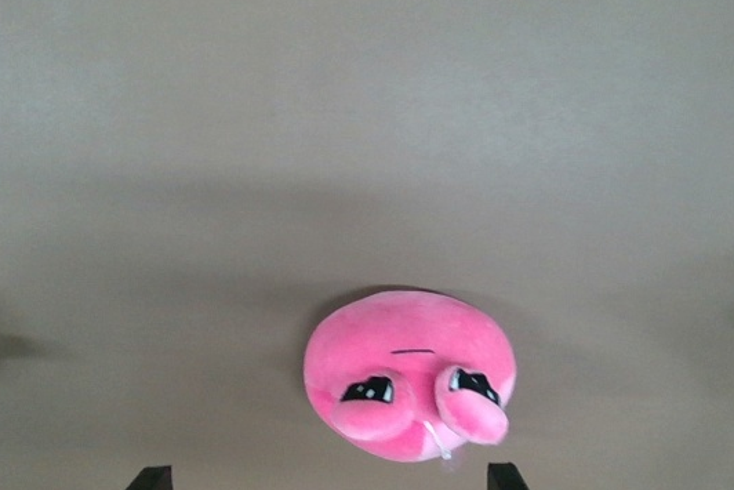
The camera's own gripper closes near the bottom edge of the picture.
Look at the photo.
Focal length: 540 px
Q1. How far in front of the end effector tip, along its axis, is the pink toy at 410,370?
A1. Roughly 0.253m.

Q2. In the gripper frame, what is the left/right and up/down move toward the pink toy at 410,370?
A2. Right: 0.048m, down: 0.041m.

